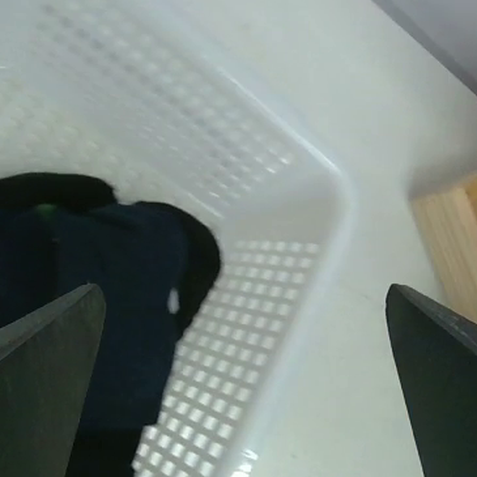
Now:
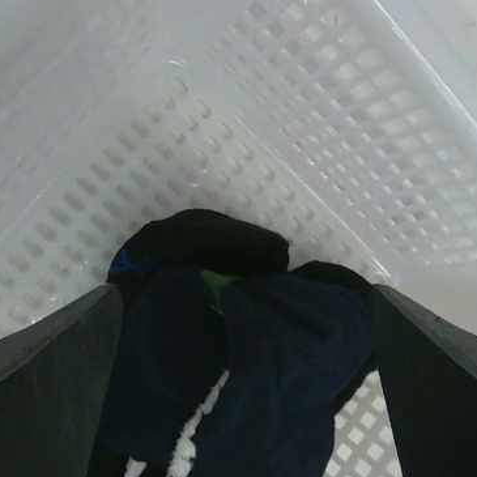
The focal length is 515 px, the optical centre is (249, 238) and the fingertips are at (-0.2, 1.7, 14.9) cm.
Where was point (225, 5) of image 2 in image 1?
[24, 10]
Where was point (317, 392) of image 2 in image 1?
[137, 277]
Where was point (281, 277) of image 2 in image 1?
[107, 207]
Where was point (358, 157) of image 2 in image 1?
[169, 125]
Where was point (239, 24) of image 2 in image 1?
[40, 25]
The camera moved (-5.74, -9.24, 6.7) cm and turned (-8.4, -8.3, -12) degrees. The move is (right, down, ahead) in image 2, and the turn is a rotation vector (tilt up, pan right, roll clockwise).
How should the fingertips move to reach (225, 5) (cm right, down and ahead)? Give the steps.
Same point in image 1: (24, 10)
Lens distortion: small
With the camera's turn undone = (24, 10) rotated by (8.4, 8.3, 12) degrees = (154, -111)
Disparity in y = -111 - 5 = -116 px
Pixels from centre = -111 - 238 = -349 px
Depth = (focal length * move down - pixels from centre * move ahead) / disparity = (515 * (-9.24) - (-349) * 6.7) / (-116) = (-4758.6 - (-2338.3)) / (-116) = -2420.3 / (-116) = 20.9 cm
Right of the camera = (x - centre x) * depth / focal length = (225 - 249) * 20.9 / 515 = -1.0 cm
Down from the camera = (y - centre y) * depth / focal length = (5 - 238) * 20.9 / 515 = -9.5 cm
Offset = (right, down, depth) - fingertips = (-1.0, -9.5, 20.9) - (-0.2, 1.7, 14.9) = (-0.8, -11.2, 6.0) cm
Between the fingers? no
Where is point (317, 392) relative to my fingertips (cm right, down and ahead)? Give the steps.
Same point in image 1: (137, 277)
Lens distortion: small
With the camera's turn undone = (137, 277) rotated by (8.4, 8.3, 12) degrees = (215, 186)
Disparity in y = 186 - 392 = -206 px
Pixels from centre = 186 - 238 = -52 px
Depth = (focal length * move down - pixels from centre * move ahead) / disparity = (515 * (-9.24) - (-52) * 6.7) / (-206) = (-4758.6 - (-348.4)) / (-206) = -4410.2 / (-206) = 21.4 cm
Right of the camera = (x - centre x) * depth / focal length = (317 - 249) * 21.4 / 515 = 2.8 cm
Down from the camera = (y - centre y) * depth / focal length = (392 - 238) * 21.4 / 515 = 6.4 cm
Offset = (right, down, depth) - fingertips = (2.8, 6.4, 21.4) - (-0.2, 1.7, 14.9) = (3.0, 4.7, 6.5) cm
Between the fingers? no
